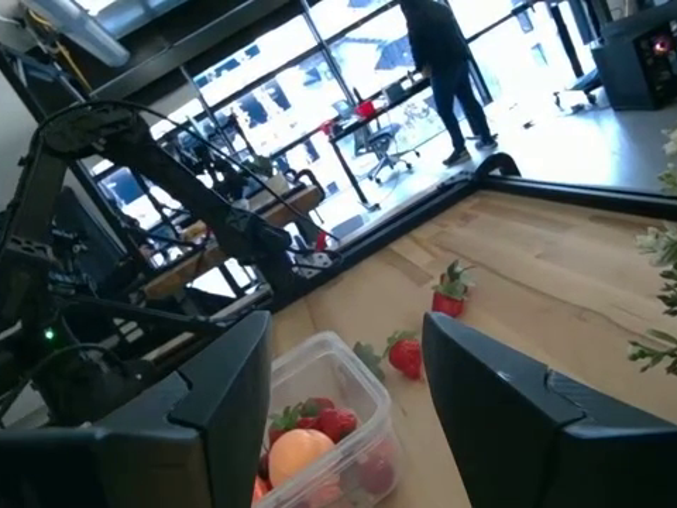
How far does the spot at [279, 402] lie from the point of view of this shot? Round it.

Approx. 43 centimetres

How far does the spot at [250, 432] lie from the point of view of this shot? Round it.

Approx. 8 centimetres

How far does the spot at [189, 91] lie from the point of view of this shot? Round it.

Approx. 387 centimetres

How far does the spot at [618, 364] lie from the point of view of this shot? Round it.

Approx. 33 centimetres

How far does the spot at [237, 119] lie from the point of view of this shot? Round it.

Approx. 393 centimetres

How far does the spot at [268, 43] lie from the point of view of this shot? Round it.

Approx. 387 centimetres

